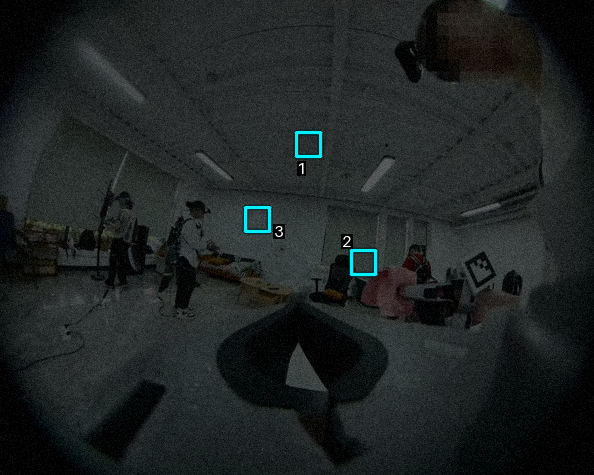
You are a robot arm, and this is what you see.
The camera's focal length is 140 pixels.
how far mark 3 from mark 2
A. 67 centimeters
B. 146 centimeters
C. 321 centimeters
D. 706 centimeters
C
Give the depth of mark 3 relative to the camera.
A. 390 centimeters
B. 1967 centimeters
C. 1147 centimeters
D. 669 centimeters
A
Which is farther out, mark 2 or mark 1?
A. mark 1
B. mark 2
B
